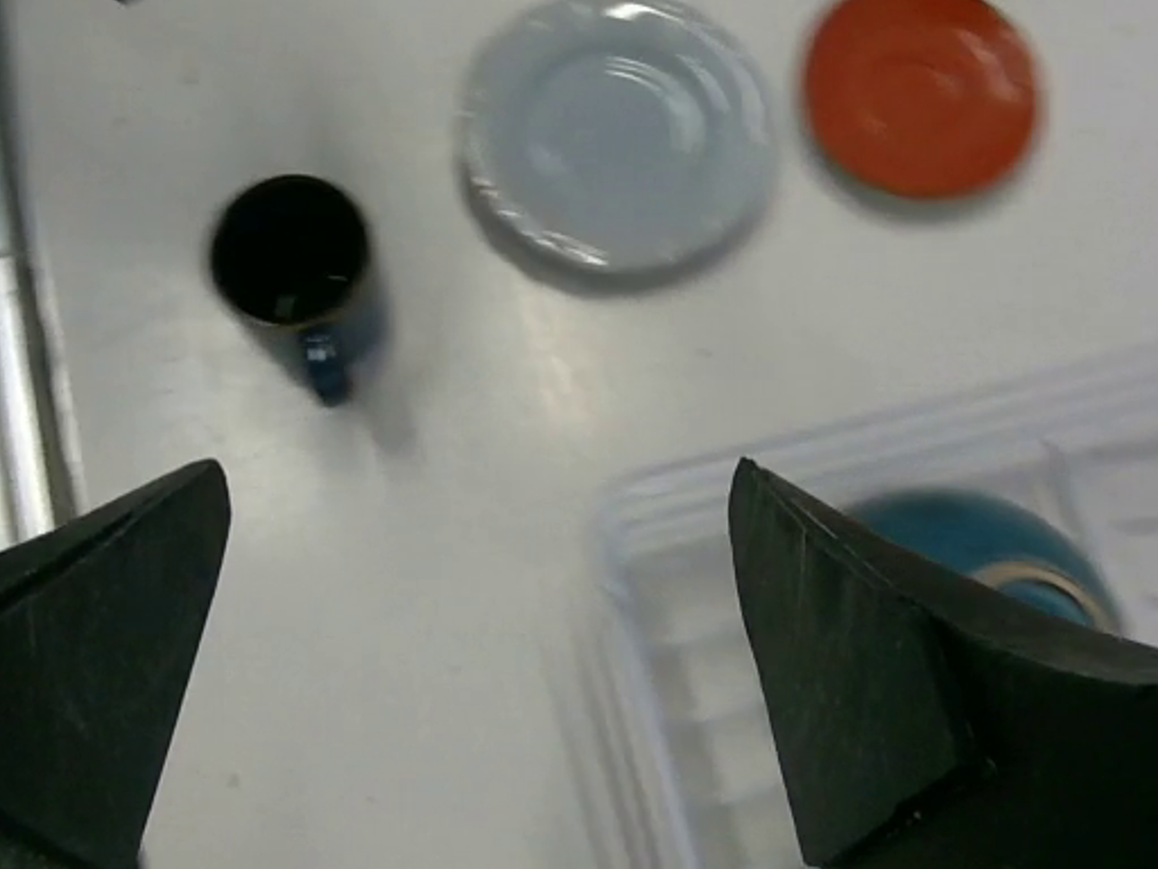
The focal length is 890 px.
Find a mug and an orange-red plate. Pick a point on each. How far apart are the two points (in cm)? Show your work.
Mug: at (290, 261), depth: about 37.8 cm
Orange-red plate: at (919, 73), depth: about 43.7 cm
Offset across the image: about 31.3 cm
Depth offset = 43.7 - 37.8 = 5.9 cm
Straight-line distance = sqrt(offset across the image^2 + depth offset^2) = sqrt(31.3^2 + 5.9^2) = 31.9 cm
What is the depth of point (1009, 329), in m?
0.413
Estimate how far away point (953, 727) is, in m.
0.074
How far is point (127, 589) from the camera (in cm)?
11.2
